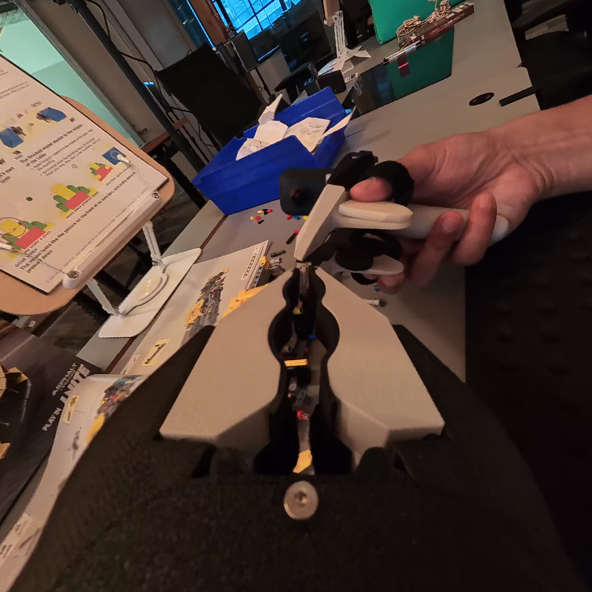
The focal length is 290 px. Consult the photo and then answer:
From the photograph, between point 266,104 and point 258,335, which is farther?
point 266,104

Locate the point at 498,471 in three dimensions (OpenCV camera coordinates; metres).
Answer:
(0.040, 0.035, 0.055)

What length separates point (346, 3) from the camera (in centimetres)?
315.7

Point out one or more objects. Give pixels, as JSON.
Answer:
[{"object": "tabletop", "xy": [410, 142]}]

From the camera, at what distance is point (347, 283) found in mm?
331

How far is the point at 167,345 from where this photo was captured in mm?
430

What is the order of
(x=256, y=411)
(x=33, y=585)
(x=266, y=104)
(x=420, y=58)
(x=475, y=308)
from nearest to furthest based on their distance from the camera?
(x=33, y=585), (x=256, y=411), (x=475, y=308), (x=420, y=58), (x=266, y=104)

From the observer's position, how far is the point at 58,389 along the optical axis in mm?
429

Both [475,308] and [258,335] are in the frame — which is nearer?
[258,335]

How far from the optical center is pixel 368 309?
10.2cm

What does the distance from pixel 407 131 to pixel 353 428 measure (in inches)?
22.84

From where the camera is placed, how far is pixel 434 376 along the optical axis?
0.249 feet

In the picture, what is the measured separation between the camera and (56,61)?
3.542 m

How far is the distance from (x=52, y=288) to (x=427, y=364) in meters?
0.497

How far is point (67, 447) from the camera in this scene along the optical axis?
1.163 feet

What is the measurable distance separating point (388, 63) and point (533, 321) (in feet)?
3.372

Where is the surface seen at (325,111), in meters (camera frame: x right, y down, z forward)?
(0.066, -0.390, 0.620)

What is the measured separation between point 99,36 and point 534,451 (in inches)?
38.87
